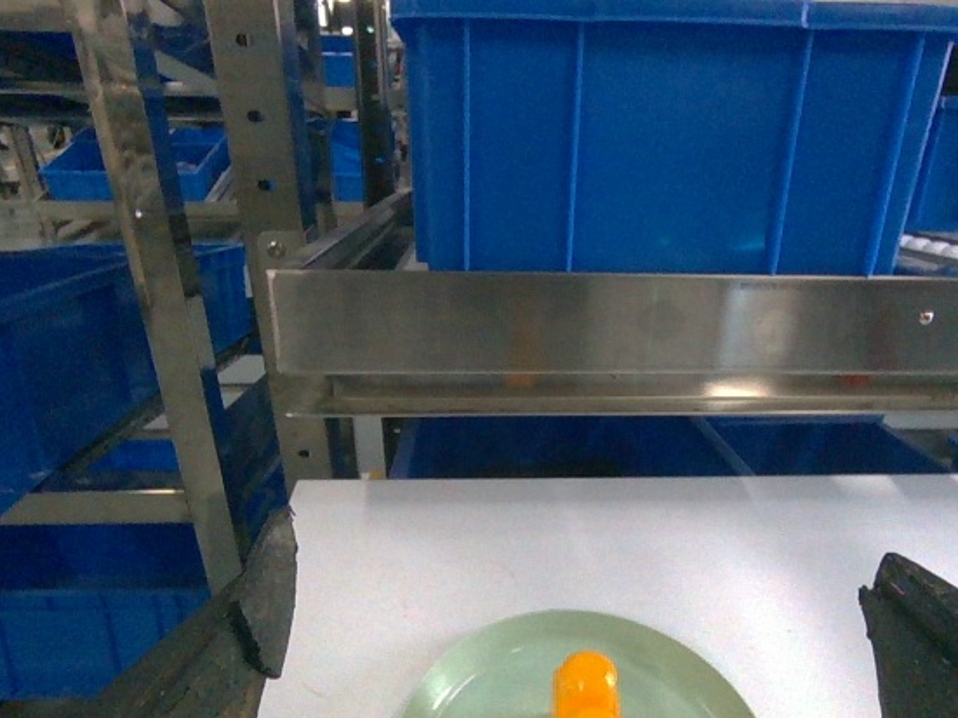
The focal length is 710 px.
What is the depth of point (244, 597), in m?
0.084
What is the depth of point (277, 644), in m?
0.096
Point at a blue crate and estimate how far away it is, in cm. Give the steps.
Location: (607, 134)
Edge pixels: (413, 133), (926, 138)
Size in the image = sqrt((926 - 413)^2 + (138 - 133)^2) = 513 px
True size: about 32.0 cm
Depth = focal length * true size / size in the image = 710 * 32.0 / 513 = 44.3 cm
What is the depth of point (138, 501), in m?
0.644
